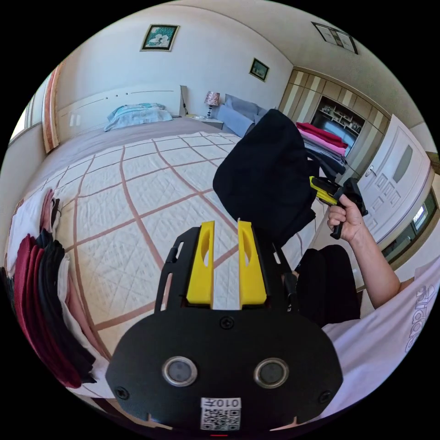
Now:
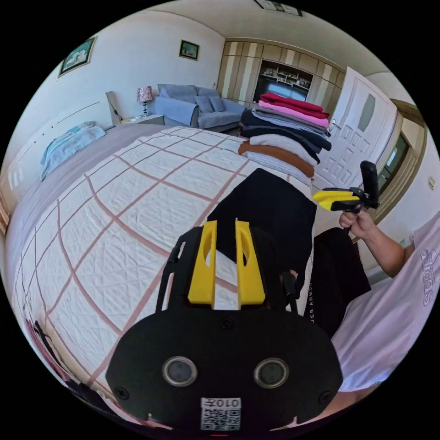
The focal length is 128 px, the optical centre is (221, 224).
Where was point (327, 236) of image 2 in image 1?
[326, 249]
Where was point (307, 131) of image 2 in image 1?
[326, 155]
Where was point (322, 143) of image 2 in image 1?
[338, 167]
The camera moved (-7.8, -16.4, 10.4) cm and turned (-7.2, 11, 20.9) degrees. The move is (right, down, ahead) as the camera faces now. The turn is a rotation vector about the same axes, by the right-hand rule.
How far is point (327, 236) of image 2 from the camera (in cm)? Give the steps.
Match in image 1: (326, 249)
Lens distortion: too large to triangulate
Depth ≈ 43.9 cm
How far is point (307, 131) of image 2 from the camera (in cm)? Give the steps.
Match in image 1: (326, 155)
Lens distortion: too large to triangulate
Depth ≈ 35.4 cm
